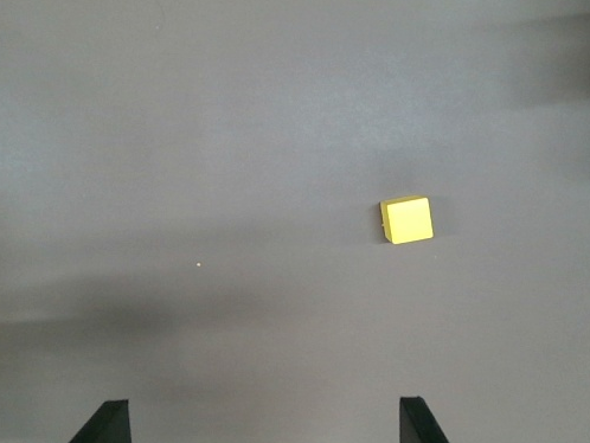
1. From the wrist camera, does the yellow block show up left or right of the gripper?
The answer is right.
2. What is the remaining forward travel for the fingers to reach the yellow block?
39.1 centimetres from the fingertips.
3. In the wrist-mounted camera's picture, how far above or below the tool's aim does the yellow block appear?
Nudge it 3.9 centimetres up.
